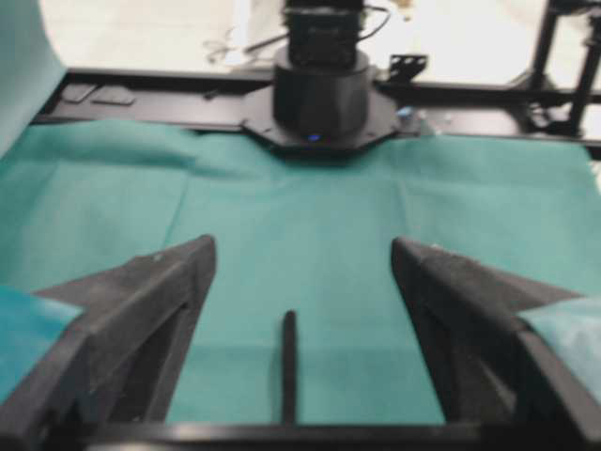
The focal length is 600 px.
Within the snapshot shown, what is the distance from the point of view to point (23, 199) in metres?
0.639

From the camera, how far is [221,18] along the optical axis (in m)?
2.210

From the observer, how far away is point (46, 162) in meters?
0.703

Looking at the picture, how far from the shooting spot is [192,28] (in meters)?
2.100

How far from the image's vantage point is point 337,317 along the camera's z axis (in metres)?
0.498

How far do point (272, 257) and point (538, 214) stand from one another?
11.76 inches

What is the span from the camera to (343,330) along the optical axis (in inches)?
19.07

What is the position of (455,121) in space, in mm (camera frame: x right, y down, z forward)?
(233, -142, 845)

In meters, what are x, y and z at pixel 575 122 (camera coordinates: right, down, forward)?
(0.408, -0.143, 0.855)

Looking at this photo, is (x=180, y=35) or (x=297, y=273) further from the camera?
(x=180, y=35)

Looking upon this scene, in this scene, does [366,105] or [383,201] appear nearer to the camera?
[383,201]

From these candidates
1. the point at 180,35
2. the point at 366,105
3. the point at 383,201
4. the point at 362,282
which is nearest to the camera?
the point at 362,282

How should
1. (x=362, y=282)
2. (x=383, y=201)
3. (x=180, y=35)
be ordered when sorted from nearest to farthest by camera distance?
1. (x=362, y=282)
2. (x=383, y=201)
3. (x=180, y=35)

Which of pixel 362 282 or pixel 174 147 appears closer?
pixel 362 282

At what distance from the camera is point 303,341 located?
47.3cm

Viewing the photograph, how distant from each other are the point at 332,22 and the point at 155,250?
0.337 m

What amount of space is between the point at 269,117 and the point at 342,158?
0.376ft

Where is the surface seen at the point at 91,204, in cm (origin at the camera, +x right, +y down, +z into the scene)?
(-21.1, -1.9, 63.1)

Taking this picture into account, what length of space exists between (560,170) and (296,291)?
0.399m

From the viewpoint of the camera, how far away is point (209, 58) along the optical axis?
1.850m

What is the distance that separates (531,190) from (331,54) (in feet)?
0.930

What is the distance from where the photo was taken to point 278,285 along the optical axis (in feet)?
1.748

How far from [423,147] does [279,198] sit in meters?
0.220
